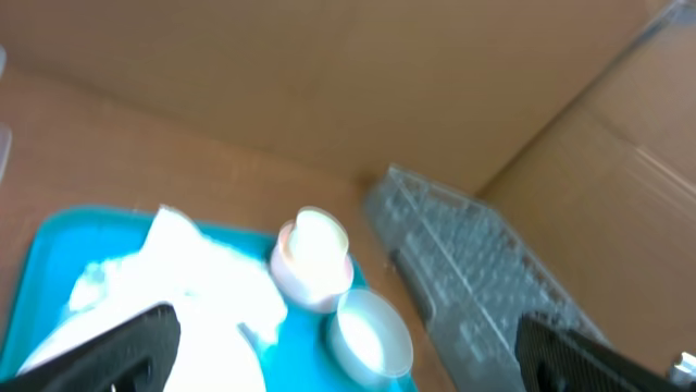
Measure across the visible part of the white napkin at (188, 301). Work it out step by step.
True size ≈ 21.8 cm
Opposite edges: (74, 286), (286, 315)
Size in pixels = √((286 − 74)² + (315 − 286)²) = 214 px
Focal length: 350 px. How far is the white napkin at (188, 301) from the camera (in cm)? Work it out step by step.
Depth = focal length × true size / size in pixels = 350 × 21.8 / 214 = 35.7 cm
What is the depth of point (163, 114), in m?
0.568
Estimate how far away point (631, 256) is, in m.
0.811
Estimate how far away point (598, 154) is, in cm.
89.7
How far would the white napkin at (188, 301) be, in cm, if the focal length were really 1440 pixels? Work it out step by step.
Depth = focal length × true size / size in pixels = 1440 × 21.8 / 214 = 146.7 cm
